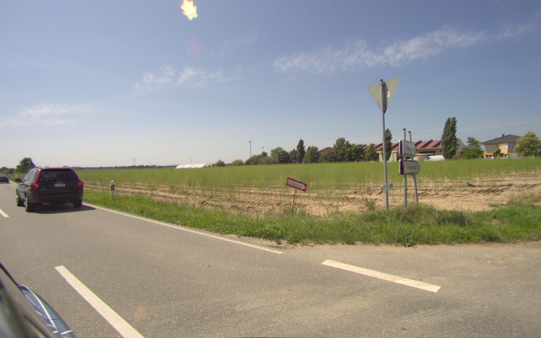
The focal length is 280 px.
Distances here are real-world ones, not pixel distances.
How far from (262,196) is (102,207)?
789 centimetres

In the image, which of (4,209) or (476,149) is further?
(476,149)

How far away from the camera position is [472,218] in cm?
684

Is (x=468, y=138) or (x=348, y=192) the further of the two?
(x=468, y=138)

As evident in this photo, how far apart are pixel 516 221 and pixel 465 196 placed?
485 centimetres

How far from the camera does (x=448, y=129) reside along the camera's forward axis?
7611cm

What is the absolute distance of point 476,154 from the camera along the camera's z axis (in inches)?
2793

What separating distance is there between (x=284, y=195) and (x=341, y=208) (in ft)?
16.2

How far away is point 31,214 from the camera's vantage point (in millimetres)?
10610

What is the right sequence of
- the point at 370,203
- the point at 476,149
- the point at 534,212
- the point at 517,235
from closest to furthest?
the point at 517,235 → the point at 534,212 → the point at 370,203 → the point at 476,149

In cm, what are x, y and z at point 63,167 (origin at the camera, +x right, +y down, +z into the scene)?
(-719, -3, 999)

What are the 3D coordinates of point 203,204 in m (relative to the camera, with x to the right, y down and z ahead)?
(-3.02, 1.69, 13.52)

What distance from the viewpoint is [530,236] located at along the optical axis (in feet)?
18.0

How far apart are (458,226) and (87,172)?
11577 mm

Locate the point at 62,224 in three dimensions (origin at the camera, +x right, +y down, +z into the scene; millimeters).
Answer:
(-6027, 1623, 8317)

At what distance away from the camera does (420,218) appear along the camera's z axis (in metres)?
6.33

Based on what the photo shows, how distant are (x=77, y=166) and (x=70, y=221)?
2.94 metres

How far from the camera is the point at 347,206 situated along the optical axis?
12.0 m

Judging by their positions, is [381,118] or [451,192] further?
[451,192]

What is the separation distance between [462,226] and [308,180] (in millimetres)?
8445

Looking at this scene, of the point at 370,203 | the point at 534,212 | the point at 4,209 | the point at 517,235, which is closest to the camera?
the point at 517,235

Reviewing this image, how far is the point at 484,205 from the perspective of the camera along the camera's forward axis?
8931 mm

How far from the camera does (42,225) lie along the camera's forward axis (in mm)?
8264
